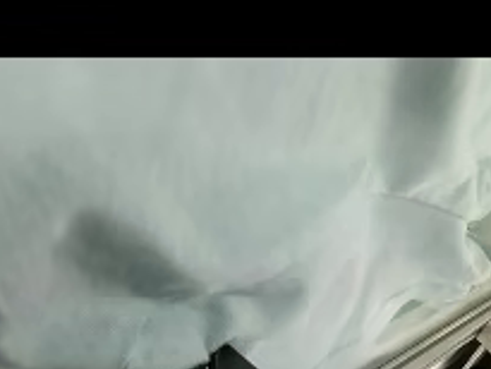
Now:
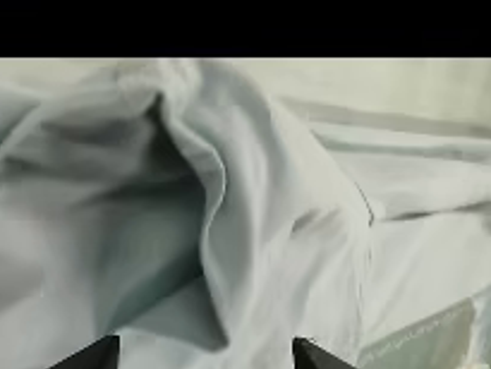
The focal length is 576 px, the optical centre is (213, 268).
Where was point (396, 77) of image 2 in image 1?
out of view
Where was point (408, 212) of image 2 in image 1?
out of view
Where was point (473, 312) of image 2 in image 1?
out of view
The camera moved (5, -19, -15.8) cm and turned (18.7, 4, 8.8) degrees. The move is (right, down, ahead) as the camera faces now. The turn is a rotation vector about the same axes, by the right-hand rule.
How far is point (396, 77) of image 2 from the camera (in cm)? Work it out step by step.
Match in image 1: out of view, so can't triangulate
Depth ~ 33.8 cm
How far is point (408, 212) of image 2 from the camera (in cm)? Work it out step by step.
Match in image 1: out of view, so can't triangulate
Depth ~ 41.7 cm
